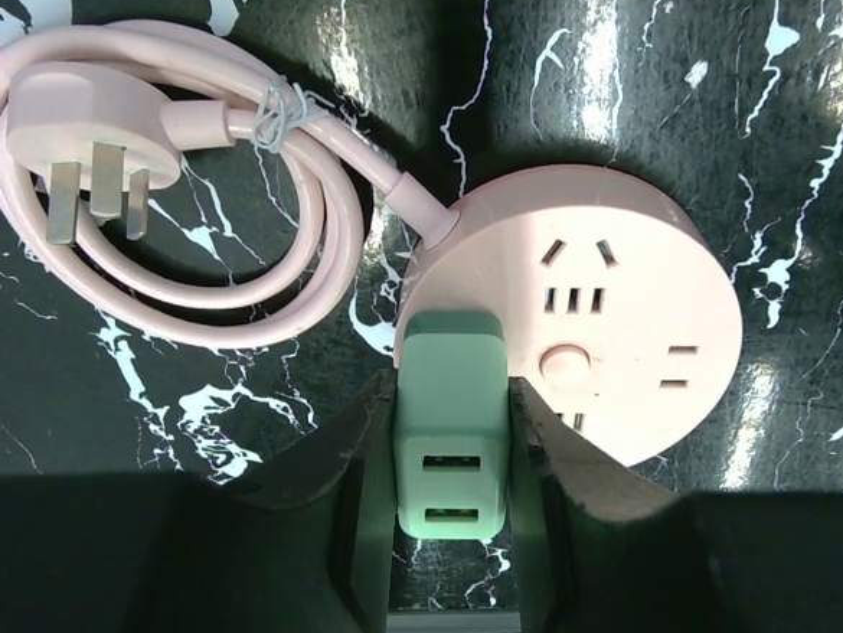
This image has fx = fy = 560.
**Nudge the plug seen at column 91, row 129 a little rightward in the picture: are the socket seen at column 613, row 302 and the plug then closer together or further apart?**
closer together

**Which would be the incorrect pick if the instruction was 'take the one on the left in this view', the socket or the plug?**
the socket

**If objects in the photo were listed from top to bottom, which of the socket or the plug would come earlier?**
the plug

